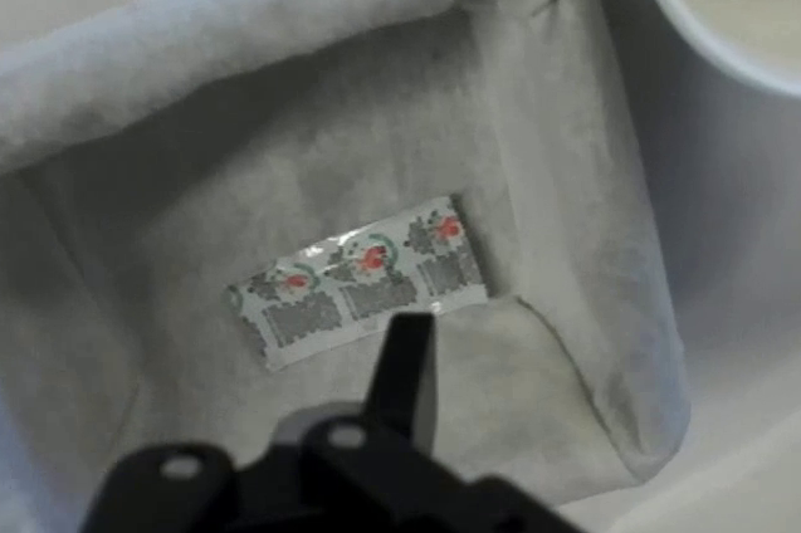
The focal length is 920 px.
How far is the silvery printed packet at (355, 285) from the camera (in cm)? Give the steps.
True span ≈ 7.2 cm
Endpoints: (248, 323), (471, 246)
Span in pixels = √((471 − 248)² + (323 − 246)²) = 236 px
Depth = focal length × true span ÷ span in pixels = 920 × 7.2 ÷ 236 = 28.1 cm
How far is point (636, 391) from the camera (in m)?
0.225
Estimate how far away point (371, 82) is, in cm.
25.8
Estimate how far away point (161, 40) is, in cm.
17.7
